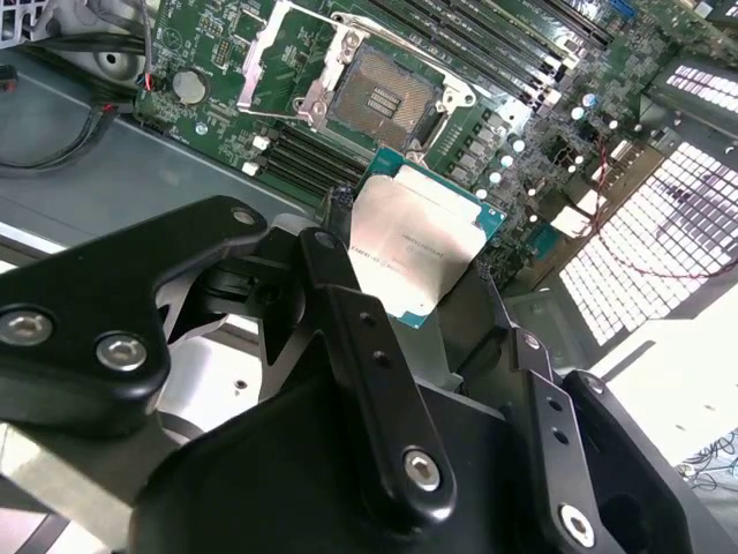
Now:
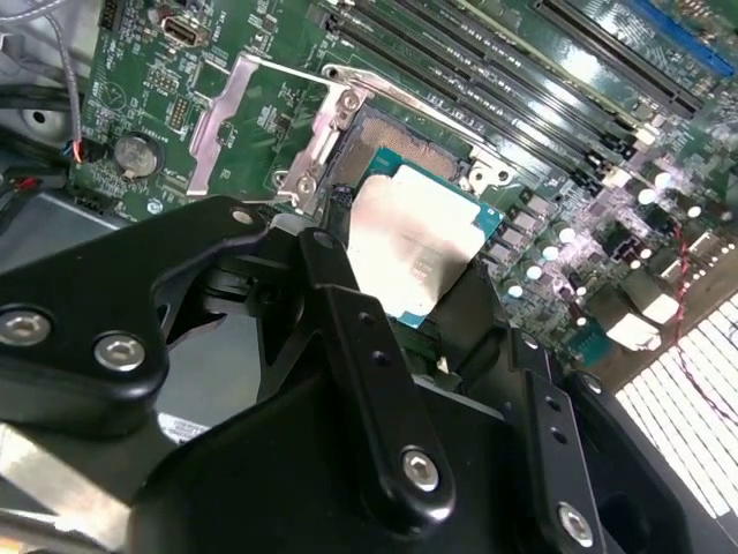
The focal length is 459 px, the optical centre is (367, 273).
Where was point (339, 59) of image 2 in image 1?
[343, 8]
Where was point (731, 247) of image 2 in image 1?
[642, 152]
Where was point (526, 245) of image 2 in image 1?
[489, 156]
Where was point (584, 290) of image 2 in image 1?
[533, 191]
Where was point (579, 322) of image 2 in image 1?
[531, 219]
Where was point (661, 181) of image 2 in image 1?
[587, 101]
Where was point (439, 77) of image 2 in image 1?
[418, 21]
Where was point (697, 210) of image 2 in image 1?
[614, 123]
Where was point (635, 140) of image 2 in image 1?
[566, 68]
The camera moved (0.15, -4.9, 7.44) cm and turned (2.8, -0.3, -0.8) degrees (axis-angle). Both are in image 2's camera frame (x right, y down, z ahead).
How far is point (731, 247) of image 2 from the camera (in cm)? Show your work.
Same point in image 1: (642, 152)
Lens distortion: small
Without the rotation = (642, 152) rotated by (-2.8, 0.3, 0.8) degrees = (644, 179)
Shift in x = 644 − 731 = -87 px
Pixels from centre = 644 − 367 = 277 px
Depth = (focal length × move right − pixels from centre × move ahead) / shift = (459 × 0.15 − 277 × 7.44) / (-87) = (68.85 − 2060.88) / (-87) = -1992.03 / (-87) = 22.9 cm
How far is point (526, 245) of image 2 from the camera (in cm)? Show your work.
Same point in image 1: (489, 156)
Lens distortion: small
Without the rotation = (489, 156) rotated by (-2.8, 0.3, 0.8) degrees = (492, 181)
Shift in y = 181 − 245 = -64 px
Pixels from centre = 181 − 273 = -92 px
Depth = (focal length × move down − pixels from centre × move ahead) / shift = (459 × (-4.9) − (-92) × 7.44) / (-64) = (-2249.1 − (-684.48)) / (-64) = -1564.62 / (-64) = 24.4 cm
